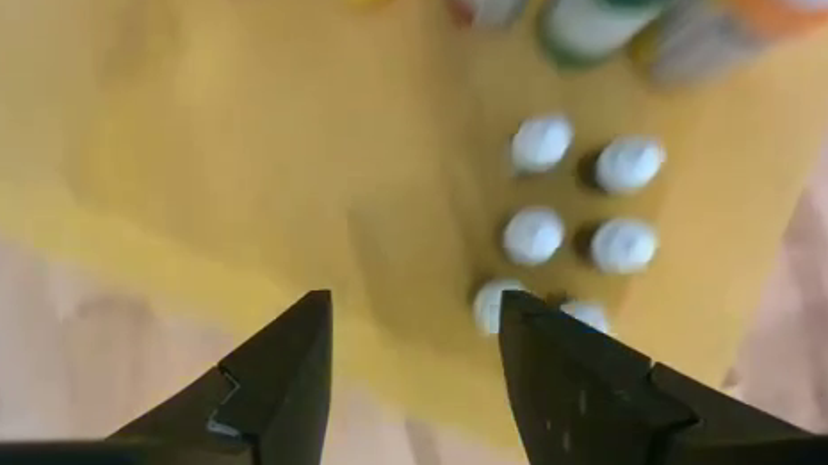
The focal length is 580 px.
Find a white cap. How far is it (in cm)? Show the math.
Pixel: (536, 228)
Edges: (504, 236), (563, 236)
Span in pixels = 563 - 504 = 59 px
Real span ≈ 2.1 cm
Depth = focal length × real span / span in pixels = 580 × 2.1 / 59 = 20.6 cm
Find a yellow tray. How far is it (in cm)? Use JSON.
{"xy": [223, 136], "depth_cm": 24.1}
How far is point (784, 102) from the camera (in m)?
0.228
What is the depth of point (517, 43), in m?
0.233
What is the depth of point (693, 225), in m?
0.229
